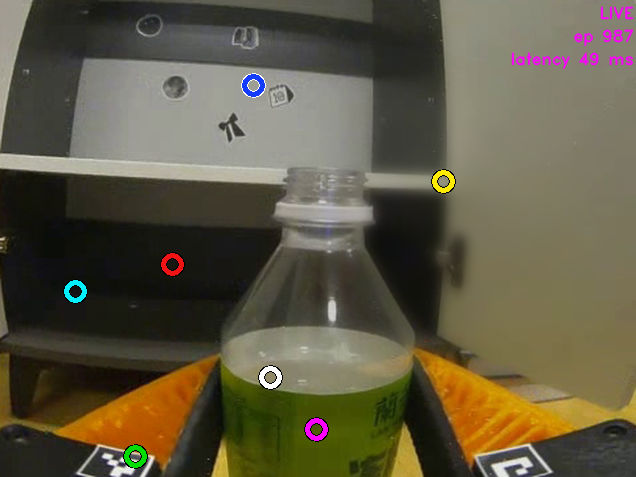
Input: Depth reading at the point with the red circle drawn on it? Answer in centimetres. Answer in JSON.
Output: {"answer_cm": 60.0}
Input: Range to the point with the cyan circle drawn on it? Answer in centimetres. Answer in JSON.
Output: {"answer_cm": 52.1}
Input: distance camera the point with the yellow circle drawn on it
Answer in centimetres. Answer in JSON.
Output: {"answer_cm": 42.3}
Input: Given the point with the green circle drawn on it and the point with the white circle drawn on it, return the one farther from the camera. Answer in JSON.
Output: {"answer": "point with the white circle drawn on it"}
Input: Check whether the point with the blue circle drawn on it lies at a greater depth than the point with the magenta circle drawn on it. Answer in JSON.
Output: {"answer": true}
